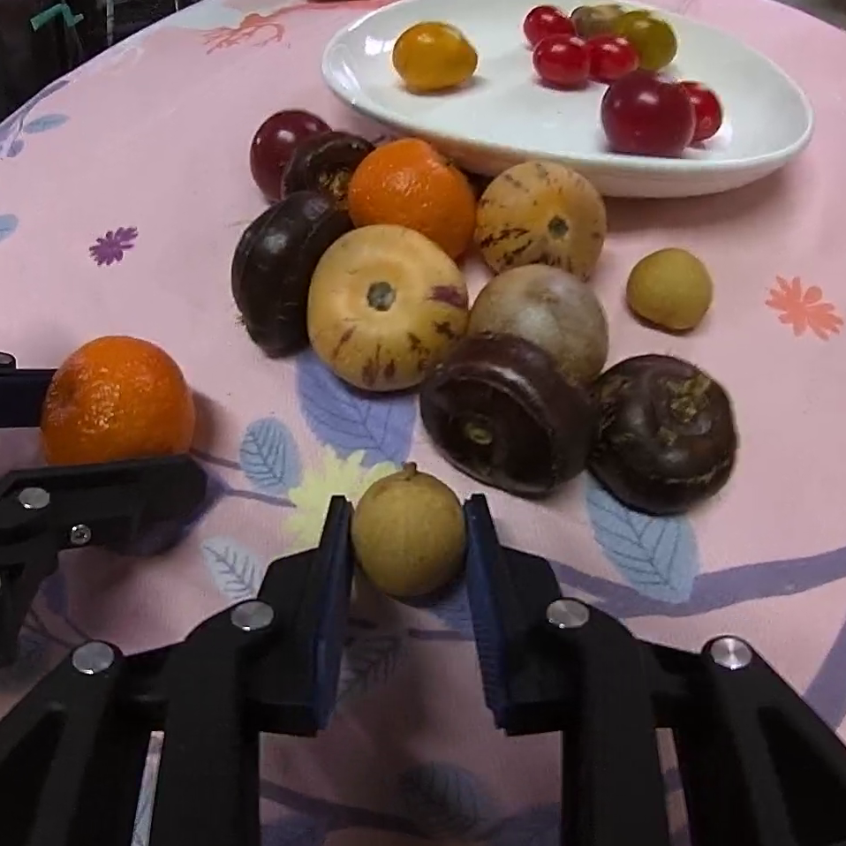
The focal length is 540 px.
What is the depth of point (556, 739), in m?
0.099
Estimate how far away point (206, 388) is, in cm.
16.7
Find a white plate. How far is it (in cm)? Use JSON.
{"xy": [504, 119], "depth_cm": 23.6}
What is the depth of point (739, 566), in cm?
11.7
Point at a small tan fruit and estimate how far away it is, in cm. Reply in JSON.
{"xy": [406, 530], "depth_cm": 10.5}
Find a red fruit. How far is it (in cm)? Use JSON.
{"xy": [646, 111], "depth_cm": 18.2}
